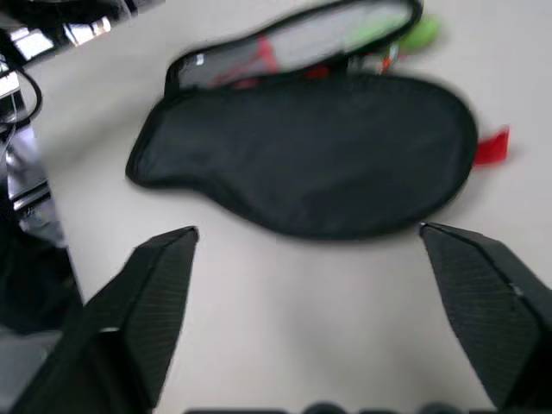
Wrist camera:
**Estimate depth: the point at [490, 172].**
207 mm

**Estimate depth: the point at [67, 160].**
330 mm

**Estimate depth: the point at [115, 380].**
60 mm

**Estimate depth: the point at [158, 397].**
71 mm

